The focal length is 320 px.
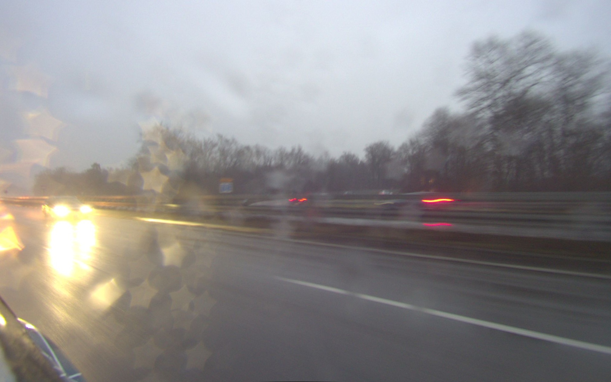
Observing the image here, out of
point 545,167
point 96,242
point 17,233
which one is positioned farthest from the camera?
point 545,167

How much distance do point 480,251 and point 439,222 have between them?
1589 millimetres

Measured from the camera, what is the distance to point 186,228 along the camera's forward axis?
14.2 meters

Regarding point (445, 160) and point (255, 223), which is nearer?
point (445, 160)

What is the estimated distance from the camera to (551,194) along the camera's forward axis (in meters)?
7.50

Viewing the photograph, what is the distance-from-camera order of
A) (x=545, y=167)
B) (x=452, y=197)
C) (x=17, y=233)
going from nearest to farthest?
(x=452, y=197)
(x=17, y=233)
(x=545, y=167)

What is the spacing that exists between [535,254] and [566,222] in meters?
1.15

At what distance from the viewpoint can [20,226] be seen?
16379mm

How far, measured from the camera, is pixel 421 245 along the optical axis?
8.44 metres

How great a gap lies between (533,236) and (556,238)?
1.50 ft

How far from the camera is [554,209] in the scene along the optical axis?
7.46 metres

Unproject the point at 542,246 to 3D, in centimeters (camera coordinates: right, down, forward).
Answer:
(539, 124, 709)

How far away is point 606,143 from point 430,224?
31292 millimetres

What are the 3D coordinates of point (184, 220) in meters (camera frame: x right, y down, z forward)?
(-6.06, 1.54, 16.59)

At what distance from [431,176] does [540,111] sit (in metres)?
34.0

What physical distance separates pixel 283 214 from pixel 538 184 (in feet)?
27.5

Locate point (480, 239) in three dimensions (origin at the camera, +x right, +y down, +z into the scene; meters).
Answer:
(4.57, 1.22, 8.09)

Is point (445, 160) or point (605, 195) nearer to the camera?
point (605, 195)

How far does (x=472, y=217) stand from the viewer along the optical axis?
8469 mm

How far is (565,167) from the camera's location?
35780 millimetres

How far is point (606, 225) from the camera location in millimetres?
6771

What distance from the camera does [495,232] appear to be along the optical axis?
30.0 ft

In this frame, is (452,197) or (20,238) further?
(20,238)
